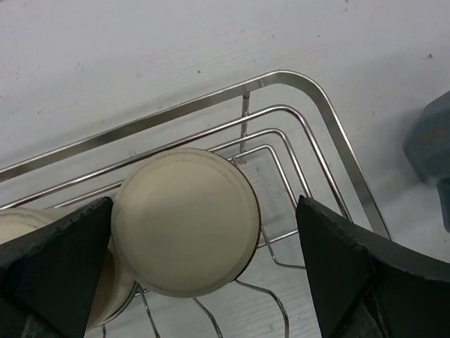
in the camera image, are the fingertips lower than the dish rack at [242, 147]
yes
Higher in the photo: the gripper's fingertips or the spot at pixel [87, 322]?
the gripper's fingertips
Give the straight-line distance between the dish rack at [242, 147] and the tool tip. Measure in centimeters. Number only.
11.5
